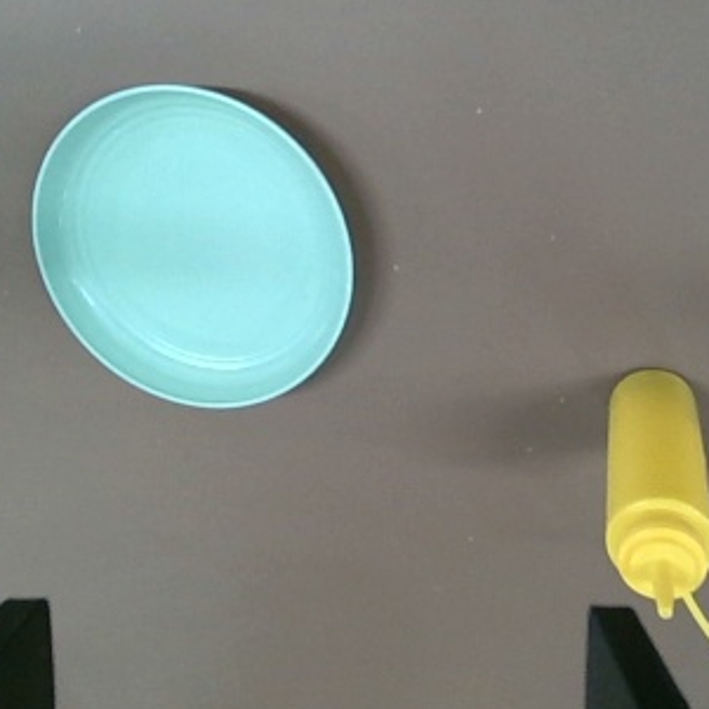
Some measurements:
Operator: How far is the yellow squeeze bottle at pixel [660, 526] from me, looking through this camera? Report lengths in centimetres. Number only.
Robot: 37.2
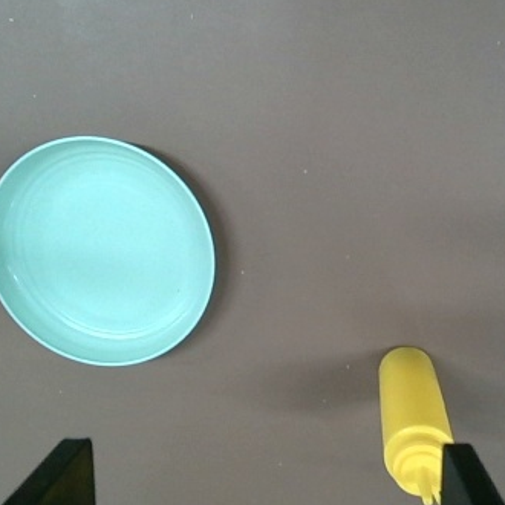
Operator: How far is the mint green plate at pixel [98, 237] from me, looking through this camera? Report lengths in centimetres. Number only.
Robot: 50.7
